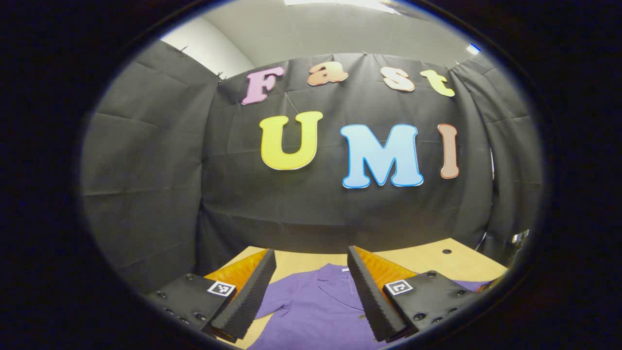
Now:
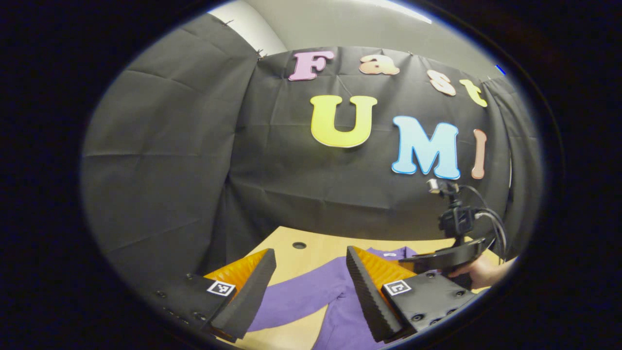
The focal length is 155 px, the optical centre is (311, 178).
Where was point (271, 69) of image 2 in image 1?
[228, 94]
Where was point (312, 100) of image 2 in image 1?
[261, 124]
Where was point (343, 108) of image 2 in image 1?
[289, 128]
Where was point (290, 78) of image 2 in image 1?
[243, 102]
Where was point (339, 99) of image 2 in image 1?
[285, 119]
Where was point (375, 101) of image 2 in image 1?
[320, 115]
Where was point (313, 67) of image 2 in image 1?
[263, 87]
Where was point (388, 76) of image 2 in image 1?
[335, 83]
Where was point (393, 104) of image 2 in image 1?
[342, 114]
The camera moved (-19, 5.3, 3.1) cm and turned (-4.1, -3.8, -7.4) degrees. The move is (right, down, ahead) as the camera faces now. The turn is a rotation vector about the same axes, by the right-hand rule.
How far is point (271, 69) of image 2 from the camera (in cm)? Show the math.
In image 1: (228, 94)
Lens distortion: too large to triangulate
Depth by eye ≈ 89.7 cm
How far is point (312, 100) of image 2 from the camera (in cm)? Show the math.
In image 1: (261, 124)
Lens distortion: too large to triangulate
Depth by eye ≈ 78.6 cm
